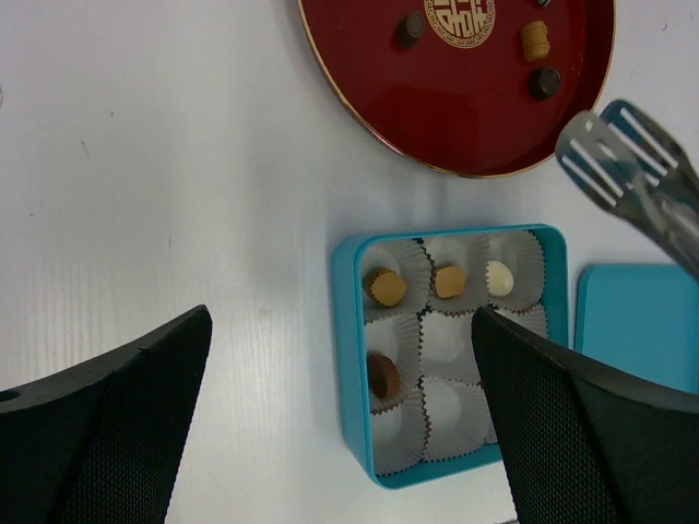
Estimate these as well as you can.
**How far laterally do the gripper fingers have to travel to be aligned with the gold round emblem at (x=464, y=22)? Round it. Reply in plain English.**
It comes to 10 cm to the right.

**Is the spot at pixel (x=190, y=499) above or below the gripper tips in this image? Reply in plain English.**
In the image, the spot at pixel (x=190, y=499) is below the gripper tips.

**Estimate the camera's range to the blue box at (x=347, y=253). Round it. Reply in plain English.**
It's about 31 cm away.

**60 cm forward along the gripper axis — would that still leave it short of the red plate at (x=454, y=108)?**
no

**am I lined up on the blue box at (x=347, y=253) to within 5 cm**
no

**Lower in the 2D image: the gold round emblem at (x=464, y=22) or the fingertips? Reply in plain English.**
In the 2D image, the fingertips appear lower than the gold round emblem at (x=464, y=22).

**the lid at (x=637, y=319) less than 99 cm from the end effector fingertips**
yes

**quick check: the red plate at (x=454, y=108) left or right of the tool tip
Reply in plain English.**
I'm going with right.

